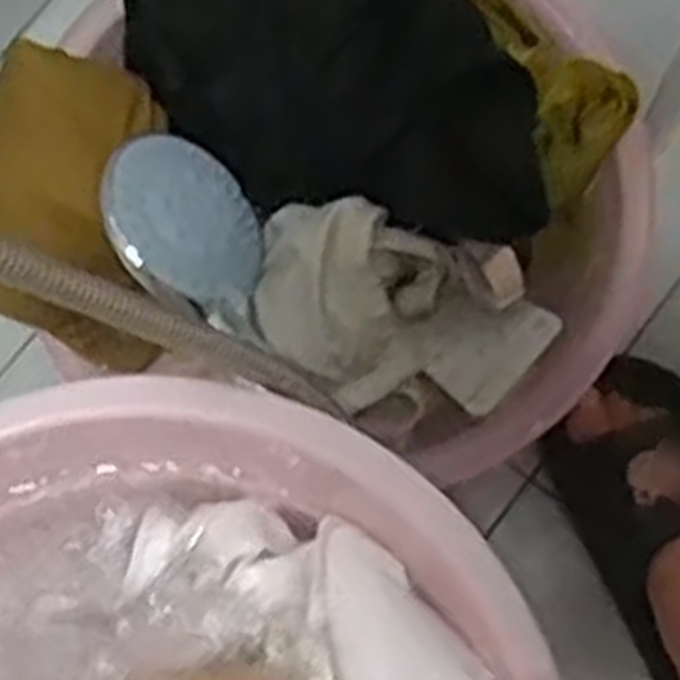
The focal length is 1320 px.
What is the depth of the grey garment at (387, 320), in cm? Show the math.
Edge pixels: (265, 226), (558, 333)
Real size ≈ 16.2 cm
Size in pixels = √((558 - 265)² + (333 - 226)²) = 312 px
Distance from the camera = focal length × real size / size in pixels = 1320 × 16.2 / 312 = 68.5 cm
